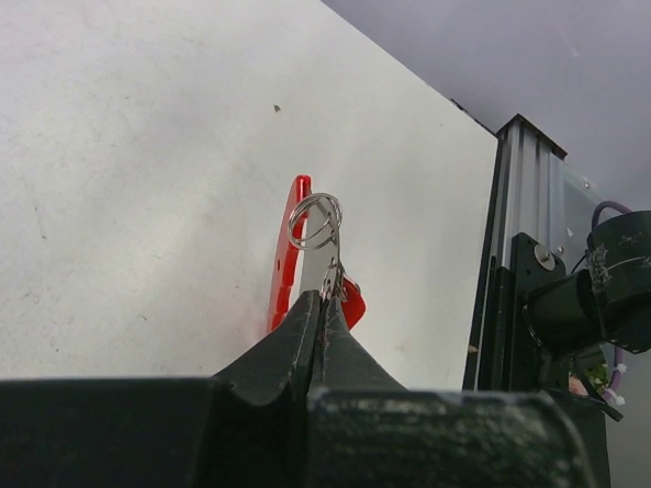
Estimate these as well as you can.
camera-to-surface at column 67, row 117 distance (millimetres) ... 277
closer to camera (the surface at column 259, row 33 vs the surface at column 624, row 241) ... surface at column 624, row 241
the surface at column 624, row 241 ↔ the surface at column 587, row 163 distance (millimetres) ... 346
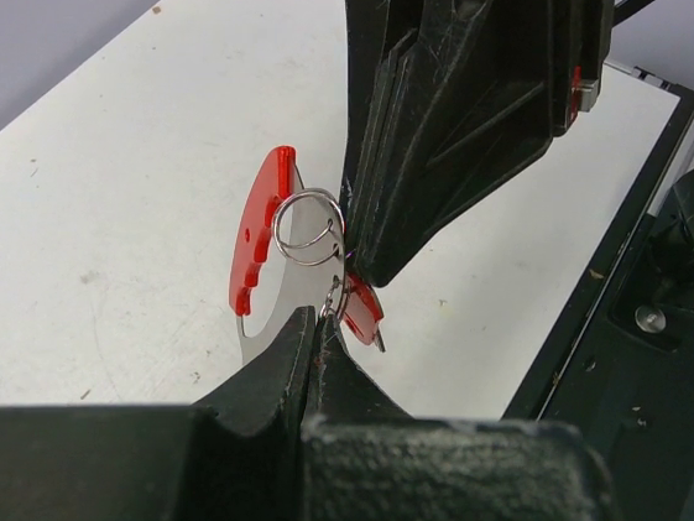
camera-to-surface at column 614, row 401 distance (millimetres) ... 472
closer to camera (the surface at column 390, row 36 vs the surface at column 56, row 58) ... surface at column 390, row 36
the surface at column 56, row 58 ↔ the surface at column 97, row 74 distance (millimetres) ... 56
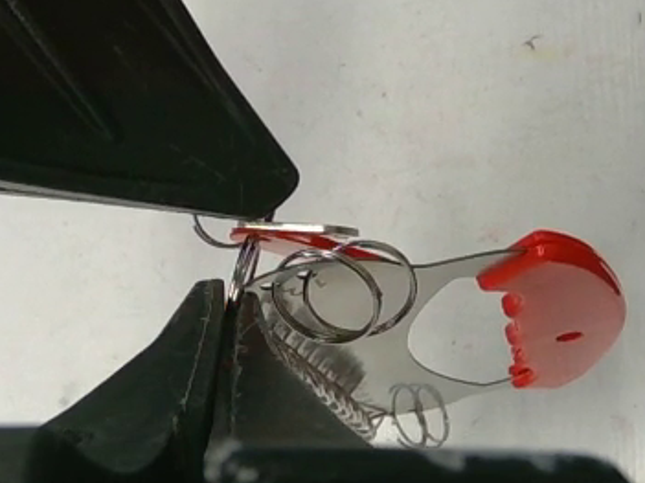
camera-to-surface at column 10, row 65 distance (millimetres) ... 114
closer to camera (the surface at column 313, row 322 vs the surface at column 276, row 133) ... surface at column 313, row 322
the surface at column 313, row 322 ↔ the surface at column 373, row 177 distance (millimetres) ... 261
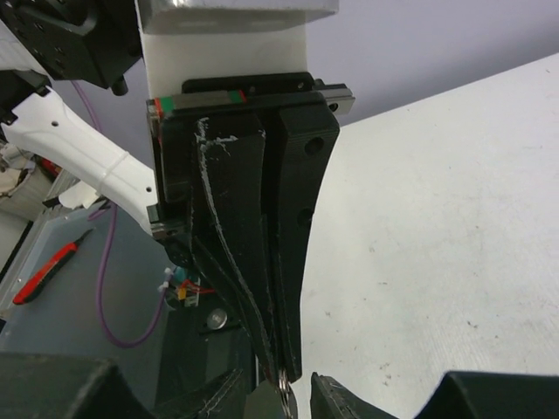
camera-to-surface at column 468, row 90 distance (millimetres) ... 560
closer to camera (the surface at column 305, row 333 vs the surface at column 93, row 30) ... surface at column 93, row 30
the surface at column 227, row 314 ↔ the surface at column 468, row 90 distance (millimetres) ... 518
